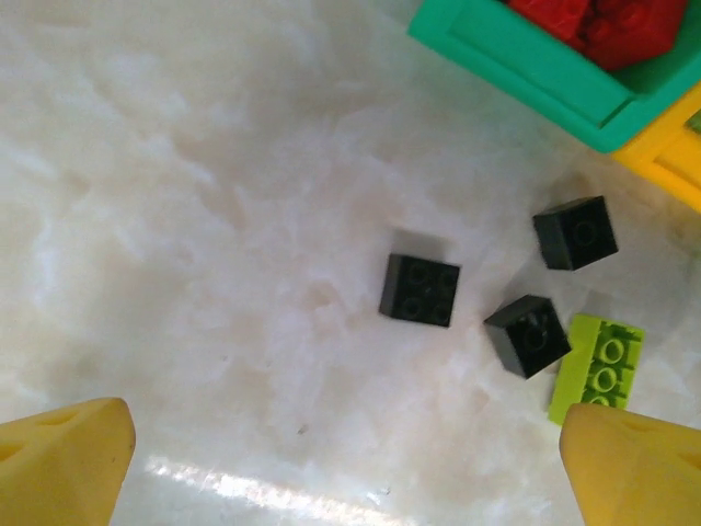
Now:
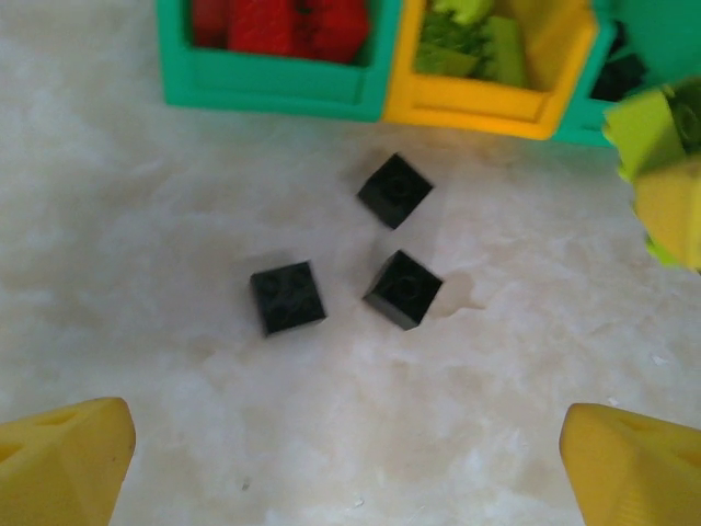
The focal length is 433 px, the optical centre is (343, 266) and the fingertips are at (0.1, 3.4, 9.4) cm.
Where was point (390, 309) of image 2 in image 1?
[506, 346]
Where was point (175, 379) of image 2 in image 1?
[286, 310]
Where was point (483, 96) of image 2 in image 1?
out of view
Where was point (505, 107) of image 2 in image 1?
out of view
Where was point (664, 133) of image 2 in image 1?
out of view
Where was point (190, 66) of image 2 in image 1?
[461, 3]
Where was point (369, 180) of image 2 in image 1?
[557, 209]
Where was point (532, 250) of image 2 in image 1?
[663, 351]
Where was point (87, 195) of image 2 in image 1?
[284, 89]
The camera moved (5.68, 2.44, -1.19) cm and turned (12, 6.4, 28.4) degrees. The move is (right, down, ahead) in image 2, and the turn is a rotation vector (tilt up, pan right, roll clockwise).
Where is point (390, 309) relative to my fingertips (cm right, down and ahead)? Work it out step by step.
Match in image 1: (506, 346)
Lens distortion: small
Without the rotation = (506, 346) rotated by (-12, -6.4, -28.4) degrees = (500, 358)
Shift in x = 500 - 390 = 110 px
Pixels from centre = 500 - 343 = 157 px
Depth = (focal length × move right - pixels from centre × move ahead) / shift = (433 × 5.68 - 157 × (-1.19)) / 110 = (2459.44 - (-186.83)) / 110 = 2646.27 / 110 = 24.1 cm
Right of the camera = (x - centre x) × depth / focal length = (390 - 343) × 24.1 / 433 = 2.6 cm
Down from the camera = (y - centre y) × depth / focal length = (309 - 266) × 24.1 / 433 = 2.4 cm
From the fingertips = (right, down, depth) - fingertips = (2.6, 2.4, 24.1) - (0.1, 3.4, 9.4) = (2.5, -1.0, 14.7) cm
Between the fingers? no
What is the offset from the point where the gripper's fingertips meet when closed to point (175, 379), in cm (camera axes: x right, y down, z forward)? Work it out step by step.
Match in image 1: (286, 310)
Lens distortion: small
Without the rotation = (286, 310) rotated by (-12, -6.4, -28.4) degrees = (287, 439)
Shift in x = 287 - 175 = 112 px
Pixels from centre = 287 - 343 = -56 px
Depth = (focal length × move right - pixels from centre × move ahead) / shift = (433 × 5.68 - (-56) × (-1.19)) / 112 = (2459.44 - 66.64) / 112 = 2392.8 / 112 = 21.4 cm
Right of the camera = (x - centre x) × depth / focal length = (175 - 343) × 21.4 / 433 = -8.3 cm
Down from the camera = (y - centre y) × depth / focal length = (379 - 266) × 21.4 / 433 = 5.6 cm
From the fingertips = (right, down, depth) - fingertips = (-8.3, 5.6, 21.4) - (0.1, 3.4, 9.4) = (-8.4, 2.2, 12.0) cm
Between the fingers? no
